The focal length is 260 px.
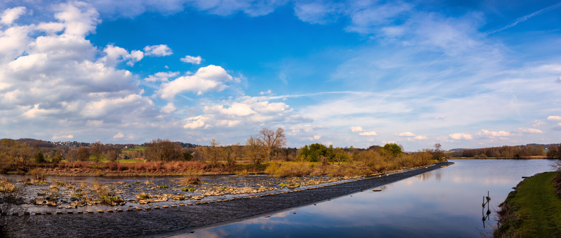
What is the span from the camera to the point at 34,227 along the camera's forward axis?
573 inches

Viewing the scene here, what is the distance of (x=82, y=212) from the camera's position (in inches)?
707

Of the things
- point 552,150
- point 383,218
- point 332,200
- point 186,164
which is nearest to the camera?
point 383,218

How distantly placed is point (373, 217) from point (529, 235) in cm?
841

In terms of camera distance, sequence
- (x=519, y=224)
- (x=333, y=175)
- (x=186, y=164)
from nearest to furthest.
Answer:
1. (x=519, y=224)
2. (x=333, y=175)
3. (x=186, y=164)

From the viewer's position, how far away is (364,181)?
142 feet

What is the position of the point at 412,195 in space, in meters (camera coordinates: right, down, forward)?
(14.96, 8.66, 29.02)

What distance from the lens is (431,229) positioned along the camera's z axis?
622 inches

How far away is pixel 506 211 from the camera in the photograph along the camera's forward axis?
18.9 meters

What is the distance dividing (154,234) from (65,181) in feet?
123

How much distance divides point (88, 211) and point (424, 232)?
22528 mm

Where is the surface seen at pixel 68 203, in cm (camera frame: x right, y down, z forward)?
(-1761, 699, 2123)

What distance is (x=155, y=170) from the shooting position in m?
60.8

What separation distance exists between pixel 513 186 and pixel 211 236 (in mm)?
41700

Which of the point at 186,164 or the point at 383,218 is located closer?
the point at 383,218

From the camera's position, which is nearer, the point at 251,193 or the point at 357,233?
the point at 357,233

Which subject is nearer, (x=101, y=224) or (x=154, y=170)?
(x=101, y=224)

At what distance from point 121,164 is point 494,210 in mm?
69087

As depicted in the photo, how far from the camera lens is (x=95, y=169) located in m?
59.8

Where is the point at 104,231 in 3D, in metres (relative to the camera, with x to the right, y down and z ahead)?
(-9.67, 6.19, 14.03)

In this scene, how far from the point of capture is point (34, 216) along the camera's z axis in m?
16.9

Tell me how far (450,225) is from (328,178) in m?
33.0

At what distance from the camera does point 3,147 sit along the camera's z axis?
58938 millimetres
